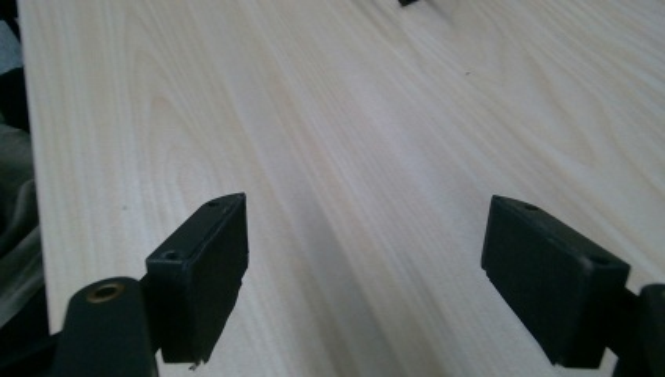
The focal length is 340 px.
Q: depth of pixel (579, 115)
Answer in inches. Roughly is fine. Leave out the unit.
A: 6
Q: Does pixel (300, 195) sit beyond the 9.1 inches mark from the camera?
A: no
Q: Pixel (149, 222) is how far from the camera, in inches? Roughly is fine. Leave out the unit.
A: 6
Q: How far from the camera would you say pixel (52, 219) is, in inches? Roughly is fine. Leave out the unit.
A: 6
Q: Please determine how far apart pixel (579, 115) and pixel (52, 219) are. Answer in inches. Roughly is fine. Leave out the unit.
A: 10
Q: Which is the closer of the two, pixel (444, 219) or pixel (350, 99)?
A: pixel (444, 219)
Q: Estimate the camera's range to pixel (240, 189). Answer in inches. Roughly is fine. Leave out the unit.
A: 6
Q: For the log: distance between pixel (149, 222) and pixel (240, 189), in inches? Roughly is fine. Leave out the unit.
A: 2
